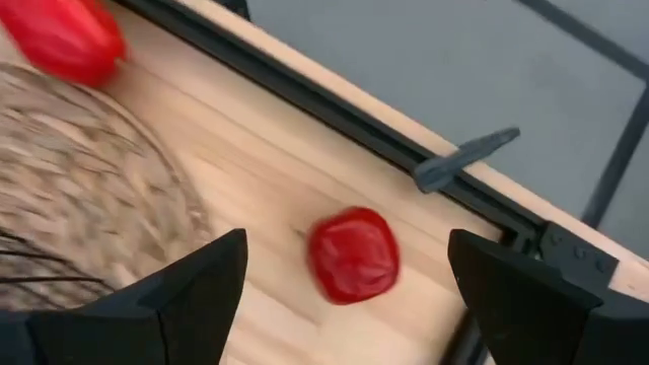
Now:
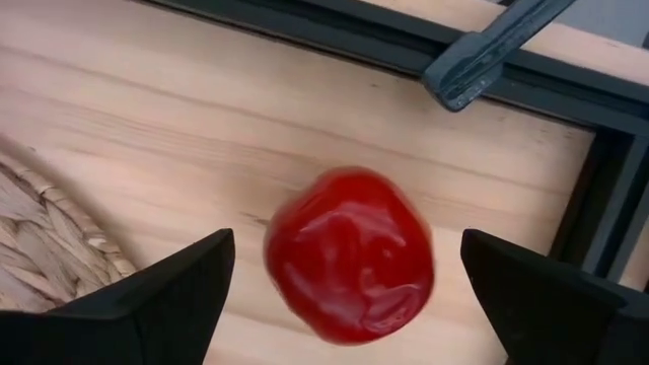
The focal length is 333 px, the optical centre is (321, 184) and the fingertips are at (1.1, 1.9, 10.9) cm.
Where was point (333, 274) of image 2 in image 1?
[344, 259]
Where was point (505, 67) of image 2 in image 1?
[454, 178]
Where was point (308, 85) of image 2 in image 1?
[347, 159]
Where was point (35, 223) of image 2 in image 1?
[165, 193]
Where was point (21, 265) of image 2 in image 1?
[145, 214]
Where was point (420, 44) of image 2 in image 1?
[413, 154]
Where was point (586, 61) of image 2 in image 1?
[498, 187]
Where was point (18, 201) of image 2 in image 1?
[162, 177]
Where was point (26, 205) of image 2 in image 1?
[165, 180]
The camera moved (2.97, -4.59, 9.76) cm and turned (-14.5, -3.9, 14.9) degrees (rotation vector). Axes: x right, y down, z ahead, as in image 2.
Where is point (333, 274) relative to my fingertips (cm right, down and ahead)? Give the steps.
In image 1: (344, 259)
Lens distortion: small
With the camera's turn undone = (344, 259) rotated by (14.5, 3.9, -14.9) degrees = (374, 163)
Disparity in y = 163 − 274 = -111 px
Pixels from centre = 163 − 184 = -21 px
Depth = (focal length × move down − pixels from centre × move ahead) ÷ disparity = (333 × (-4.59) − (-21) × 9.76) ÷ (-111) = (-1528.47 − (-204.96)) ÷ (-111) = -1323.51 ÷ (-111) = 11.9 cm
Right of the camera = (x − centre x) × depth ÷ focal length = (333 − 321) × 11.9 ÷ 333 = 0.4 cm
Down from the camera = (y − centre y) × depth ÷ focal length = (274 − 184) × 11.9 ÷ 333 = 3.2 cm
From the fingertips = (right, down, depth) − fingertips = (0.4, 3.2, 11.9) − (1.1, 1.9, 10.9) = (-0.7, 1.3, 1.0) cm
Between the fingers? maybe
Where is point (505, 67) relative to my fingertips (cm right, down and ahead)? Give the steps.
In image 1: (454, 178)
Lens distortion: small
With the camera's turn undone = (454, 178) rotated by (14.5, 3.9, -14.9) degrees = (471, 50)
Disparity in x = 471 − 505 = -34 px
Pixels from centre = 471 − 321 = 150 px
Depth = (focal length × move right − pixels from centre × move ahead) ÷ disparity = (333 × 2.97 − 150 × 9.76) ÷ (-34) = (989.01 − 1464) ÷ (-34) = -474.99 ÷ (-34) = 14.0 cm
Right of the camera ≈ 7.9 cm
Down from the camera ≈ -5.0 cm
From the fingertips = (right, down, depth) − fingertips = (7.9, -5.0, 14.0) − (1.1, 1.9, 10.9) = (6.8, -6.9, 3.1) cm
Between the fingers? no
